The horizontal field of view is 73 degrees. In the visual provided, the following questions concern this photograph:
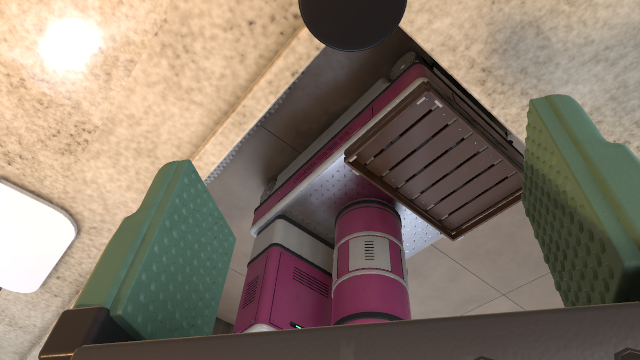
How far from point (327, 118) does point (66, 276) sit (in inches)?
41.15

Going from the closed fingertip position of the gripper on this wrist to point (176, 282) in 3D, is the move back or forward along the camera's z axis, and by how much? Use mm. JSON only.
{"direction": "back", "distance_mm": 20}

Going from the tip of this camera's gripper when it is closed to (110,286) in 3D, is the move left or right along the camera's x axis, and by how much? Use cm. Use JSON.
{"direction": "left", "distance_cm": 5.8}

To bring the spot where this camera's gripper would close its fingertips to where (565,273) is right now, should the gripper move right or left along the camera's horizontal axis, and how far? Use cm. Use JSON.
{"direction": "right", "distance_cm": 4.5}

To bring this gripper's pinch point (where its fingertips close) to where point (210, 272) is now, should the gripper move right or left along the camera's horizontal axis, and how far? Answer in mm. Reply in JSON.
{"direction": "left", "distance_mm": 45}

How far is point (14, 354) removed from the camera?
0.843m

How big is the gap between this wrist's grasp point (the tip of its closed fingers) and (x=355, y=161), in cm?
119.6

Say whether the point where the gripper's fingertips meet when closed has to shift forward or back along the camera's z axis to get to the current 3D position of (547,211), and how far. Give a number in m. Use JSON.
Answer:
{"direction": "back", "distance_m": 0.025}

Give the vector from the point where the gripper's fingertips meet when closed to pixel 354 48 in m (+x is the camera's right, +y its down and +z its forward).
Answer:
(0.000, -0.046, 0.019)

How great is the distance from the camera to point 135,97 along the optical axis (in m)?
0.449

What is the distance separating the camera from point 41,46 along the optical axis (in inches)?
16.46

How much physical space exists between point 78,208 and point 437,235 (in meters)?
1.239

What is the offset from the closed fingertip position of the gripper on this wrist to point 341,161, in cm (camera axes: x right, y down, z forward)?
(5.6, -5.8, 122.4)

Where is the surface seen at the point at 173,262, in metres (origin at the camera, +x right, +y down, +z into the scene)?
(-0.038, 0.021, 0.112)

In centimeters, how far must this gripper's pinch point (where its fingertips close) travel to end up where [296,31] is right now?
29.6

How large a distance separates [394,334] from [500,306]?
7.954 feet

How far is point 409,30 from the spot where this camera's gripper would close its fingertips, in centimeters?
27.8

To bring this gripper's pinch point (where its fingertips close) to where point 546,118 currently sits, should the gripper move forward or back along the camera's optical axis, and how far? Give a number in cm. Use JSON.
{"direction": "back", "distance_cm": 3.0}

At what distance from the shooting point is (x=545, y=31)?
0.363 m

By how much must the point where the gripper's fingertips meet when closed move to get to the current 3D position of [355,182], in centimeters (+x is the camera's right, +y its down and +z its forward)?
(10.5, 0.8, 127.7)
